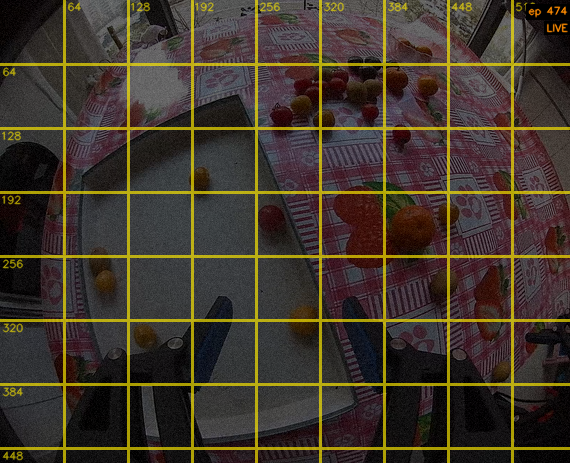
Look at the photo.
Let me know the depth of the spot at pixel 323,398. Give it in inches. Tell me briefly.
About 5.8 inches.

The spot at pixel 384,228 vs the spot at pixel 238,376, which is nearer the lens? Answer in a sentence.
The closer one is the spot at pixel 238,376.

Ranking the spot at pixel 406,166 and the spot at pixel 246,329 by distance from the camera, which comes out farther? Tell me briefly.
the spot at pixel 406,166

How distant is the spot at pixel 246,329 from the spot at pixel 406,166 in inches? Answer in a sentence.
I'd say 8.8 inches.

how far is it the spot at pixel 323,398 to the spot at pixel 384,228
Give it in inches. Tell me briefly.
6.2 inches

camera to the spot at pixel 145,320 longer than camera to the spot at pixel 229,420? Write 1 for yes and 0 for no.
1

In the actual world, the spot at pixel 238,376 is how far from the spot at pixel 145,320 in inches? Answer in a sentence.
It's about 4.0 inches.

